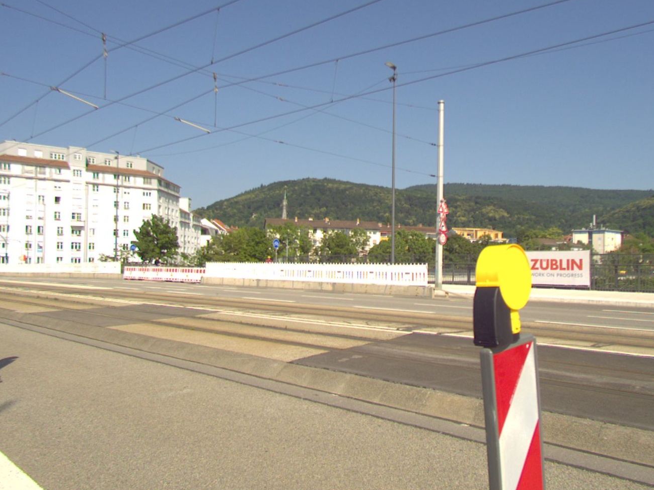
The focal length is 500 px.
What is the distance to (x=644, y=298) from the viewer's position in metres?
20.8

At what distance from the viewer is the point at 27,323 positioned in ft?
37.7

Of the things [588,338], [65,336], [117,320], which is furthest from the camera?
[117,320]

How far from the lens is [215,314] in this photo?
39.0ft

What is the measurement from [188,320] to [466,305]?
11611 millimetres

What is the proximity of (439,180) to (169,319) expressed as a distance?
18168mm

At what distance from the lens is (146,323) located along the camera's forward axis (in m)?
10.5

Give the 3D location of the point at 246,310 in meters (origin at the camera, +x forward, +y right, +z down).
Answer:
(13.02, -2.06, 1.63)

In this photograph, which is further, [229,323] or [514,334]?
[229,323]

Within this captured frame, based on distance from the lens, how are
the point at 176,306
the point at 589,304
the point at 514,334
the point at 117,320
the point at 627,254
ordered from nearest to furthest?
the point at 514,334 → the point at 117,320 → the point at 176,306 → the point at 589,304 → the point at 627,254

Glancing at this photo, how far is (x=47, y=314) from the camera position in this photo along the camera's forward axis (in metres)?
12.2

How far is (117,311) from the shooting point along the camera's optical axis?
42.6 feet

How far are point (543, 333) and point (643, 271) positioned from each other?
1837 centimetres

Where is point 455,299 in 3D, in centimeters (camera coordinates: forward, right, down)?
(2272, 591, 242)

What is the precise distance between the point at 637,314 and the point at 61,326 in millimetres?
16177

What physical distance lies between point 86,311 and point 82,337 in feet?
12.2

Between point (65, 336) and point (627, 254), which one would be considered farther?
point (627, 254)

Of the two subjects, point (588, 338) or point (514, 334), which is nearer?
point (588, 338)

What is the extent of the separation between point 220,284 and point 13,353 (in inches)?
960

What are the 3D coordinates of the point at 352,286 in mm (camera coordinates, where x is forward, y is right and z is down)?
(24811, 1292, 1985)

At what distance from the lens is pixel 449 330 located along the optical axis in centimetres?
903

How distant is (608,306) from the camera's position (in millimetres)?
19308

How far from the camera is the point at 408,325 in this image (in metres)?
9.85
